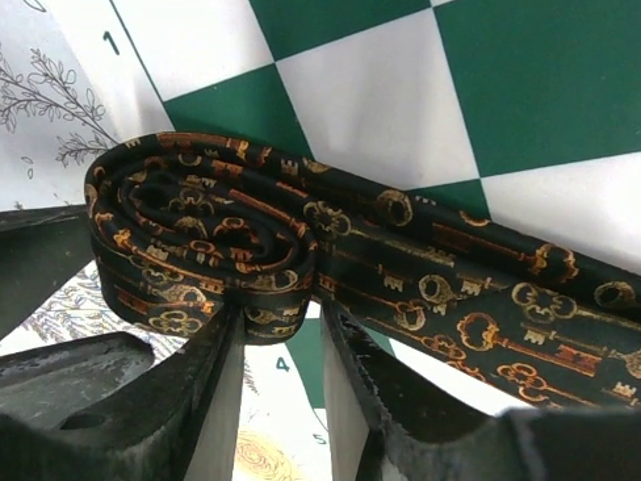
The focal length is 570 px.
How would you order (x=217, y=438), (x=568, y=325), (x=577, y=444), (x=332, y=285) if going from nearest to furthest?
(x=577, y=444) < (x=217, y=438) < (x=568, y=325) < (x=332, y=285)

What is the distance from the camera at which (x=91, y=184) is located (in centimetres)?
13.3

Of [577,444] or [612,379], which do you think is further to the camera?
[612,379]

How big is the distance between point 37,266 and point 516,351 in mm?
131

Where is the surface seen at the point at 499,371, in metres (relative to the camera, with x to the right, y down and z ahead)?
(0.042, 0.031, 0.136)

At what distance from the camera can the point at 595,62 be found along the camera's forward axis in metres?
0.103

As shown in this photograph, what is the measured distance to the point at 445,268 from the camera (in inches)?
4.95

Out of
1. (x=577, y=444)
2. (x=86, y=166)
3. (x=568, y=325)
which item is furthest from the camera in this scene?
(x=86, y=166)

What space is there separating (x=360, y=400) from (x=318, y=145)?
0.071 m

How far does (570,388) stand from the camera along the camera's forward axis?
0.424 ft

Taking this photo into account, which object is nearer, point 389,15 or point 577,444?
point 577,444

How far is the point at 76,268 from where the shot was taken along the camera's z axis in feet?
0.545

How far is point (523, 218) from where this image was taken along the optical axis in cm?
12.6

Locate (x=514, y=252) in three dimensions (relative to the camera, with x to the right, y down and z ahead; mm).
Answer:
(41, 3, 124)

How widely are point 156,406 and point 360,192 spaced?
71 millimetres

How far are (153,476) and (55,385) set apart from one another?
0.276ft

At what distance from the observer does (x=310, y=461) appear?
0.219 metres

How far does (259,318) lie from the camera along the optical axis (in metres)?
0.133

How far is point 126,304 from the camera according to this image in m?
0.139

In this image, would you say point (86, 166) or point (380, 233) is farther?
point (86, 166)

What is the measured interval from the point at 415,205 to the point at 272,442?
137mm

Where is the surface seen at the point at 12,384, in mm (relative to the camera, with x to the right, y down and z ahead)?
(-66, 31, 117)

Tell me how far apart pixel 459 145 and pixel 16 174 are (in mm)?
154
